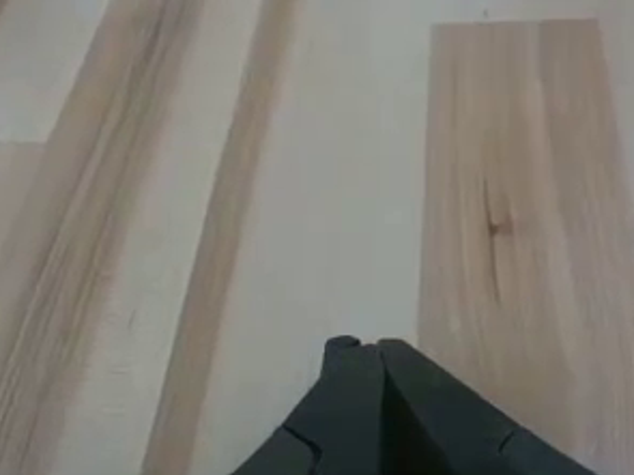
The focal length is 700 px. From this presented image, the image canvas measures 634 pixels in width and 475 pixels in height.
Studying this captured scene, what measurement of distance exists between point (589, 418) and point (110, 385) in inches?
3.16

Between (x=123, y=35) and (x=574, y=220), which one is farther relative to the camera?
(x=123, y=35)

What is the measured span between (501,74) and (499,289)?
0.055m

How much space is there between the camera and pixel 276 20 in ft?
0.575

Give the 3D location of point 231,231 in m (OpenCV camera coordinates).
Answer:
(-0.017, -0.001, 0.139)

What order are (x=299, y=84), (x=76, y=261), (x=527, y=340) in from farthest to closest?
(x=299, y=84) > (x=76, y=261) > (x=527, y=340)

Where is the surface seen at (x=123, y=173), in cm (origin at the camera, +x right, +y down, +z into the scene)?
(-4.2, -1.4, 15.2)

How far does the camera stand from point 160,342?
0.416ft

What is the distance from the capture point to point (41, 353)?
0.129 meters

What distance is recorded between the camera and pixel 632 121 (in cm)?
14.1

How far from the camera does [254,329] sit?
12.6 centimetres

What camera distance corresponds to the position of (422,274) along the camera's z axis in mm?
128

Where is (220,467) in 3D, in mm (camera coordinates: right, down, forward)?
(-16, 37, 112)

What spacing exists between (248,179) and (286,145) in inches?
0.46

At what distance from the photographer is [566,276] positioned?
0.123 m

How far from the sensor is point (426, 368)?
0.302 ft

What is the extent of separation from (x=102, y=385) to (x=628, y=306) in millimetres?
92

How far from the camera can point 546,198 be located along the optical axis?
133mm

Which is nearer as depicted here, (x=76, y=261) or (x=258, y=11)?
(x=76, y=261)

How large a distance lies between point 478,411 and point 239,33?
12.5 centimetres

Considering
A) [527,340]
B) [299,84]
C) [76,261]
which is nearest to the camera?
[527,340]

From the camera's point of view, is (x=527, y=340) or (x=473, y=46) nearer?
(x=527, y=340)
